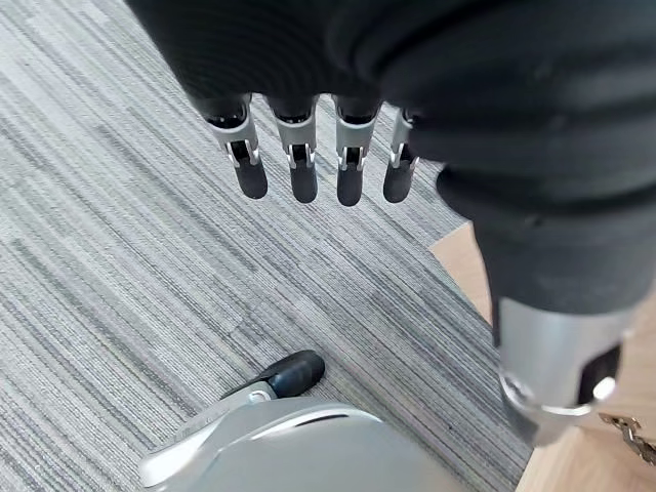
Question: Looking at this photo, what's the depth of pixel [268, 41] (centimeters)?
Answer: 6.4 cm.

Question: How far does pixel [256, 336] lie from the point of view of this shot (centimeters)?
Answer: 57.4 cm.

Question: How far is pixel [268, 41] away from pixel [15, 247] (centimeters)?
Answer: 71.4 cm.

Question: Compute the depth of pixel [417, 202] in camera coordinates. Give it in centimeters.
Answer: 74.1 cm.

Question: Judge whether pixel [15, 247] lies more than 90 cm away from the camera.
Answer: No.

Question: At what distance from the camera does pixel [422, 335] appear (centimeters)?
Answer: 64.2 cm.

